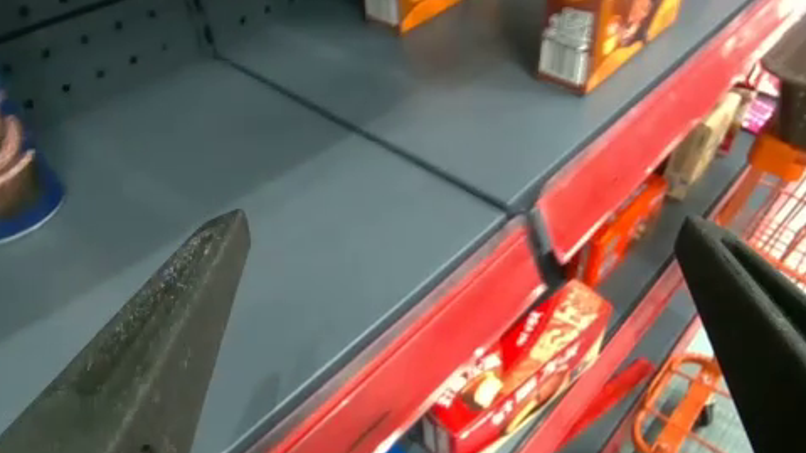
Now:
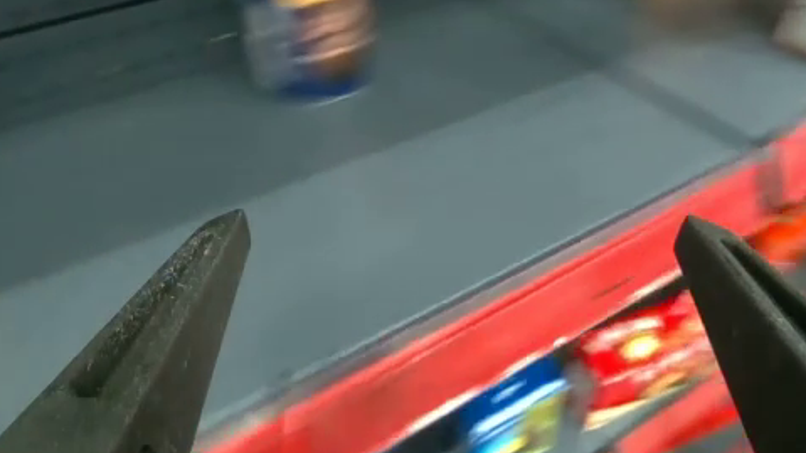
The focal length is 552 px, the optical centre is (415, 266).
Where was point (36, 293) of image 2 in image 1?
out of view
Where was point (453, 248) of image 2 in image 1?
out of view
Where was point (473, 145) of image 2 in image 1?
hidden
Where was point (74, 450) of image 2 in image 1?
on the gripper
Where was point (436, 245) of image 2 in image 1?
out of view
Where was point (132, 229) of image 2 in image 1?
out of view
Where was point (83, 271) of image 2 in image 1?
out of view
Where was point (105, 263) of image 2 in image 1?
out of view
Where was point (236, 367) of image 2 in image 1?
out of view
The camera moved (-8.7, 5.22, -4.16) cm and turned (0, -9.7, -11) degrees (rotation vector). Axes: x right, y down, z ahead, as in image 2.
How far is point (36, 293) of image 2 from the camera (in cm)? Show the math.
Match in image 1: out of view, so can't triangulate
Estimated depth ≈ 23.2 cm
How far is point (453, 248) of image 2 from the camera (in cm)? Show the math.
Match in image 1: out of view, so can't triangulate
Estimated depth ≈ 24.7 cm
